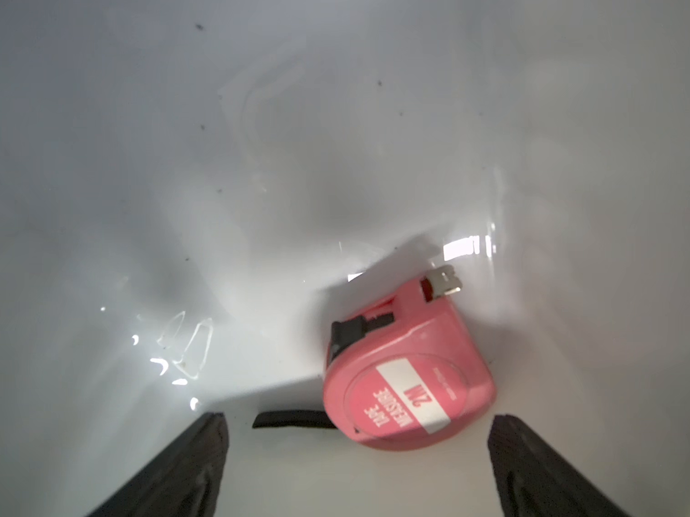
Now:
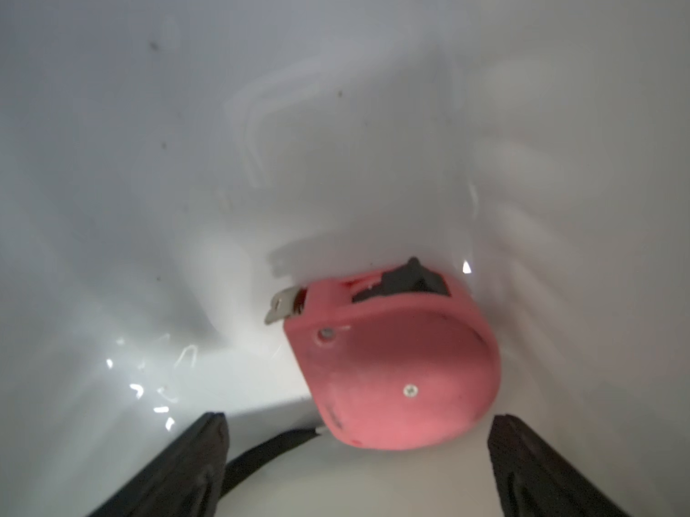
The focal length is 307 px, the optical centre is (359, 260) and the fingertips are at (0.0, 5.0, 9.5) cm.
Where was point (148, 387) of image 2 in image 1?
[170, 363]
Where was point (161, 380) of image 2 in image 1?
[180, 355]
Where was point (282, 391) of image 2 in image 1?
[290, 372]
